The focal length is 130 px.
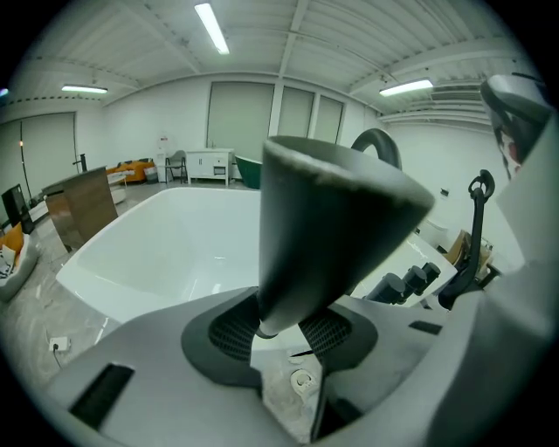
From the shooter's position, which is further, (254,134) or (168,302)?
(254,134)

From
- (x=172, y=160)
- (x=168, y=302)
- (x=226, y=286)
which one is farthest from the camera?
(x=172, y=160)

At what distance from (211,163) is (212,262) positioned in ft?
8.498

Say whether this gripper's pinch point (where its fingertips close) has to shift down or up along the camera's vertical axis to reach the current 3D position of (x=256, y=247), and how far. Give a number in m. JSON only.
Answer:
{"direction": "down", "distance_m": 0.105}

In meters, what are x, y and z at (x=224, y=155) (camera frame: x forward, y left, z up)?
(2.544, 1.180, 1.453)

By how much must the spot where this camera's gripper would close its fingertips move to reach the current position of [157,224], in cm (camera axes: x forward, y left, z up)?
(39.4, 59.0, 4.6)

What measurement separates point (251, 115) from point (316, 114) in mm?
1604

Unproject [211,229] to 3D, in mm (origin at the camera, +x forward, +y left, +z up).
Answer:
(763, 414, -36)

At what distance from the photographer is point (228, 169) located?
2748 mm

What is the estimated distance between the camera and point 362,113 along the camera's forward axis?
271.0cm

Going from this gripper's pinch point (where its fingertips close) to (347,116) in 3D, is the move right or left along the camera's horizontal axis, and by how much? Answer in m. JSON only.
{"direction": "right", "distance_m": 1.831}

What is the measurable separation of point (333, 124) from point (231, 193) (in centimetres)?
372.8

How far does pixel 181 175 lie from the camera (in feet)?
8.807

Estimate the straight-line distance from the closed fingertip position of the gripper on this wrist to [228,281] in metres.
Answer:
0.768

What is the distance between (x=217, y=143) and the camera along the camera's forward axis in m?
2.860

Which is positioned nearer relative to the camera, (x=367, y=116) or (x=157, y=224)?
(x=157, y=224)

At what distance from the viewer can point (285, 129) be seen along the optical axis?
9.527ft

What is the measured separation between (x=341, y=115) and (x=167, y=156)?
4644mm

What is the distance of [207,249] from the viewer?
786 mm

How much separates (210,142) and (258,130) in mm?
1246

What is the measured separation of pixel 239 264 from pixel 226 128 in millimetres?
3373

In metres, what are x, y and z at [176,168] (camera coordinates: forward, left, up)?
(2.621, 2.489, 1.329)

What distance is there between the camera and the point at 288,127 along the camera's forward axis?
2.879 meters

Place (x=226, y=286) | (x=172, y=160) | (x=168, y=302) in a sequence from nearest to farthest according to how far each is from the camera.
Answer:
1. (x=168, y=302)
2. (x=226, y=286)
3. (x=172, y=160)

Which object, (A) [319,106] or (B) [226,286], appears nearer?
(B) [226,286]

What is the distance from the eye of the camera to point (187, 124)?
2432 millimetres

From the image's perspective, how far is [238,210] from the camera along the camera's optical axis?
0.769 meters
